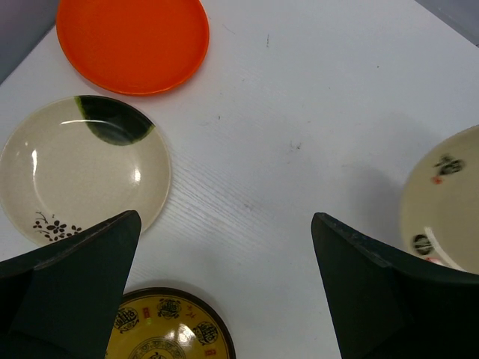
1. Sighting down the gripper, is the orange plate at pixel (133, 41) within 5 centimeters of that line?
nope
2. How far back from the lens is the orange plate at pixel (133, 41) in centimetres? Just the number.
30.9
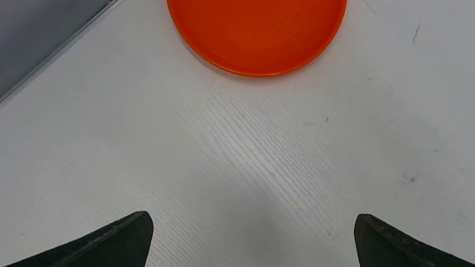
3. How far back from the lens is the bright orange round plate at pixel (256, 16) in centimetres? Just the number.
29.5
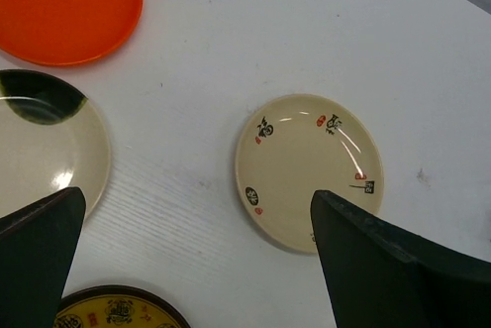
4. How far back from the lens is the cream plate at pixel (307, 167) in centimetres? Just the number.
37.4
